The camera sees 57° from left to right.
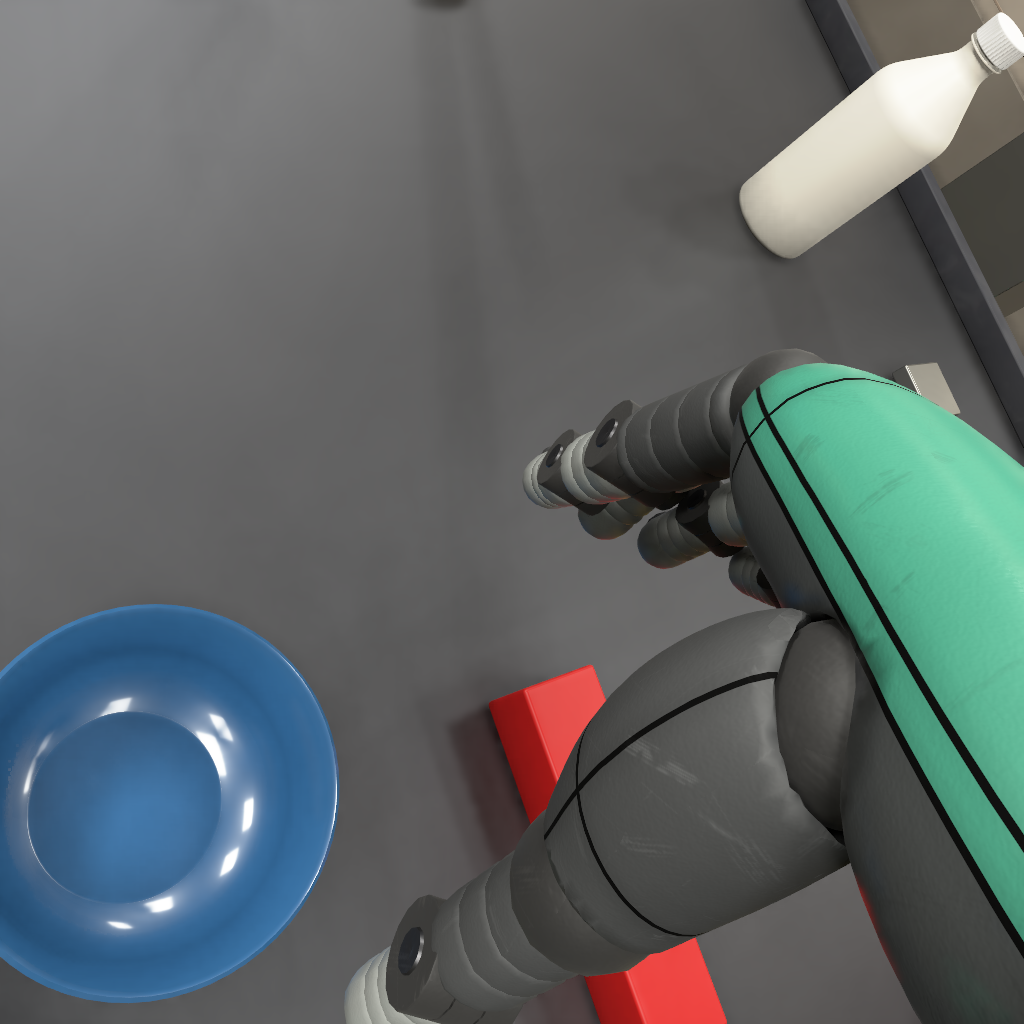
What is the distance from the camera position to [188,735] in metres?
0.36

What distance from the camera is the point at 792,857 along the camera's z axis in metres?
0.10

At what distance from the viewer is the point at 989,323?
88.9 centimetres

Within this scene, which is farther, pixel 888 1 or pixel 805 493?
pixel 888 1

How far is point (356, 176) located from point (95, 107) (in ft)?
0.45

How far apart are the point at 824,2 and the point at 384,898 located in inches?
38.24

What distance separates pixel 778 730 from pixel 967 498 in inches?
1.24

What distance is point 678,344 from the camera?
635 mm

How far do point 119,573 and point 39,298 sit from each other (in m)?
0.12

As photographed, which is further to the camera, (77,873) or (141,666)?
(141,666)

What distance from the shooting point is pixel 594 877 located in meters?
0.11

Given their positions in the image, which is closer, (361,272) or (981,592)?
(981,592)

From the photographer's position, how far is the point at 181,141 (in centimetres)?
46.3

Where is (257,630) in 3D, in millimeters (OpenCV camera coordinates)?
(-107, 50, 394)

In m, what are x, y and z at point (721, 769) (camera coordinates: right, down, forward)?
(0.022, 0.026, 0.096)

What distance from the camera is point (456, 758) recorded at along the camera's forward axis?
425 millimetres

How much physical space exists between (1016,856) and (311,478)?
390mm

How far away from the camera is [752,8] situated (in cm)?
89.9

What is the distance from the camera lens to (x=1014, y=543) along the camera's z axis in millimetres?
91

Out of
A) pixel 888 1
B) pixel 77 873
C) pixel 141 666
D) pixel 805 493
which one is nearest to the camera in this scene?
pixel 805 493

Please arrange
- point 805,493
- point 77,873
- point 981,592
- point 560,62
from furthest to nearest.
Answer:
point 560,62
point 77,873
point 805,493
point 981,592

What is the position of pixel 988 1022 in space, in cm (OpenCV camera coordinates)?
(3.6, 3.8, 7.0)

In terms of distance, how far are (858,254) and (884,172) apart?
0.17 meters
